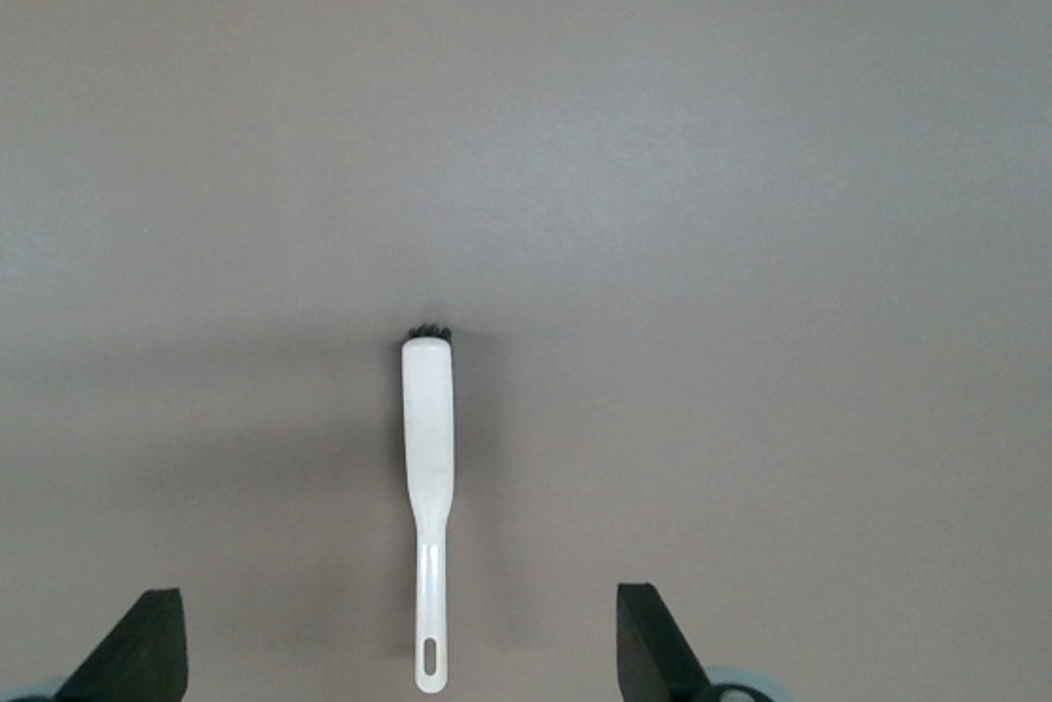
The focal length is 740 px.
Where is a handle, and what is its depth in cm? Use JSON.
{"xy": [431, 554], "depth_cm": 59.7}
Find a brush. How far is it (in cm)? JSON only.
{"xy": [427, 348], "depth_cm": 57.8}
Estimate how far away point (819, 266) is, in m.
0.60
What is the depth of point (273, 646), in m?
0.66
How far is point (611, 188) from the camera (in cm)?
59.9
